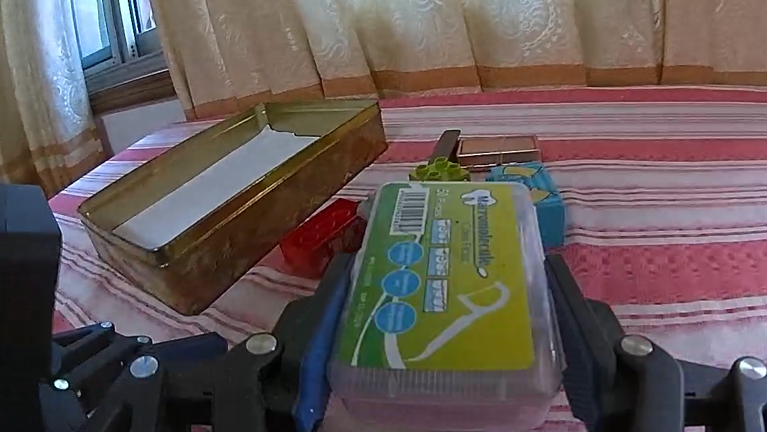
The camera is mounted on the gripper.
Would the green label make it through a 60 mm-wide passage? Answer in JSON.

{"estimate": true}

